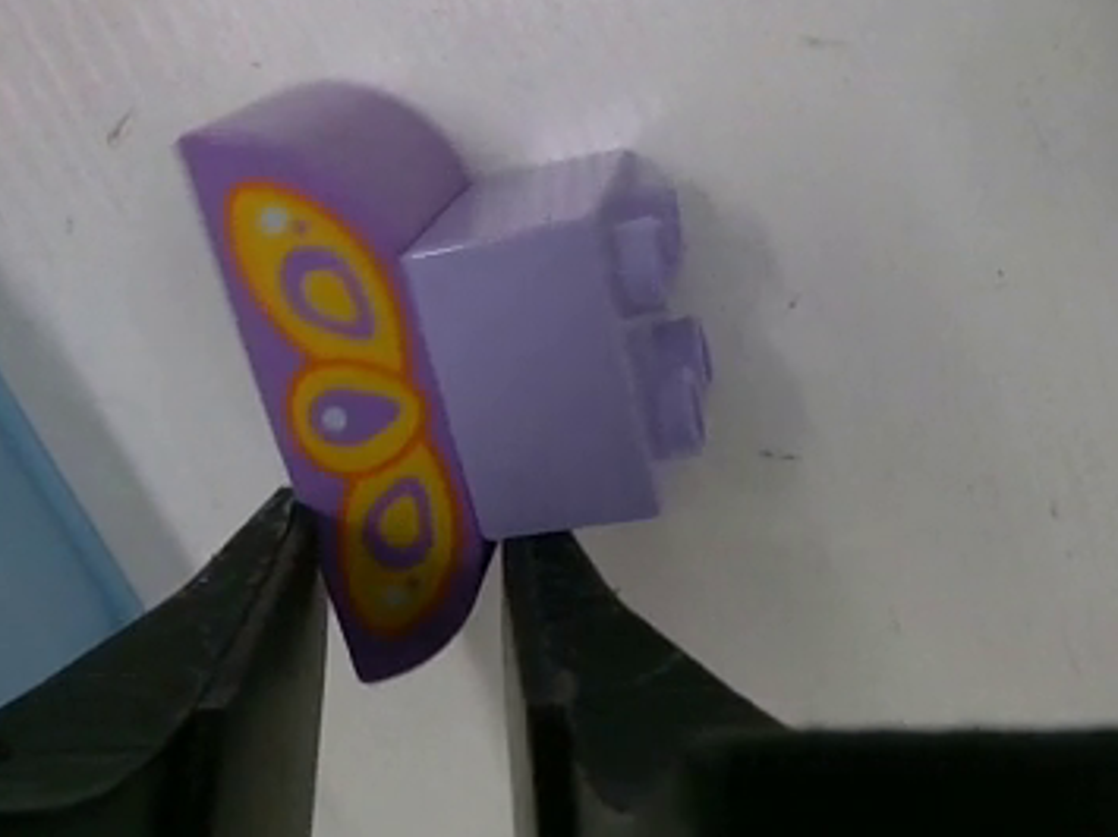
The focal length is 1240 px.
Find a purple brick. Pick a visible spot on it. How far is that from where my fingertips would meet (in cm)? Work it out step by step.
Where the fingertips would meet: at (411, 523), depth ≈ 14.9 cm
Purple brick: at (571, 385), depth ≈ 11.8 cm
Ahead = object depth - fingertip depth = 11.8 - 14.9 = -3.1 cm
Right of the fingertips ≈ 1.6 cm
Down from the fingertips ≈ -1.7 cm
Distance = sqrt(ahead^2 + right^2 + down^2) = sqrt((-3.1)^2 + 1.6^2 + (-1.7)^2) = 3.9 cm
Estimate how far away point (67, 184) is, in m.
0.164
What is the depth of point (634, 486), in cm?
12.0
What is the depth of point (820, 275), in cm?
14.0
